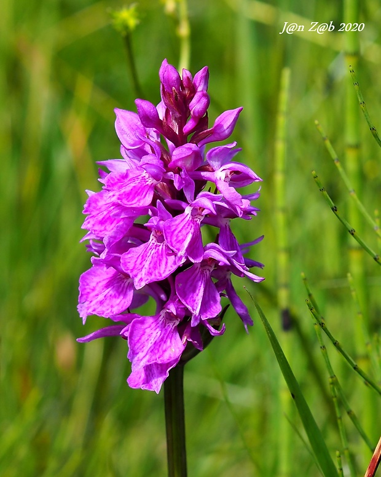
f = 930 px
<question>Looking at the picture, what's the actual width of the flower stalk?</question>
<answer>Roughly 4 millimetres.</answer>
